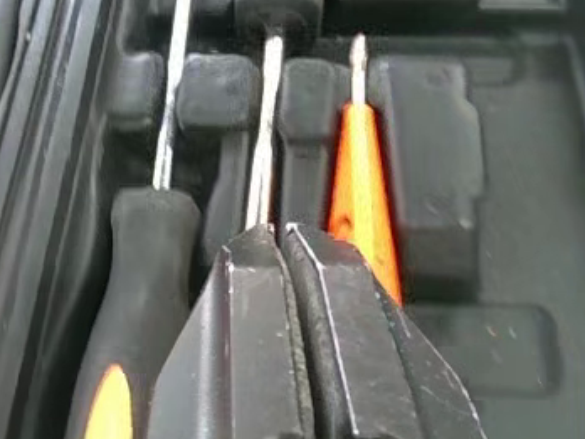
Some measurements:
more distant of point 520,69 / point 471,152: point 520,69
the thin orange screwdriver at 362,189 observed depth: 13 centimetres
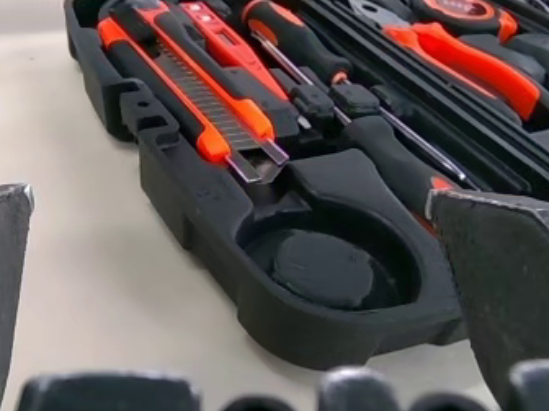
more distant of point 229,66 / the tool case at 211,227: point 229,66
point 357,325 observed depth: 18 centimetres
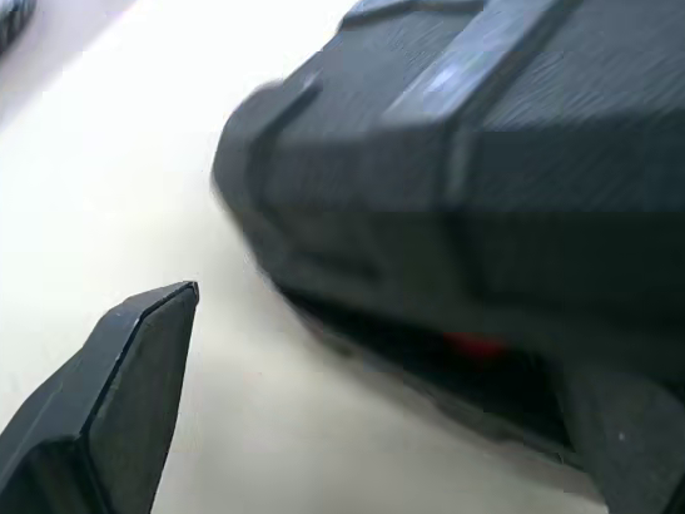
more distant of point 329,416 / point 164,456: point 329,416
point 65,419 observed depth: 6 centimetres
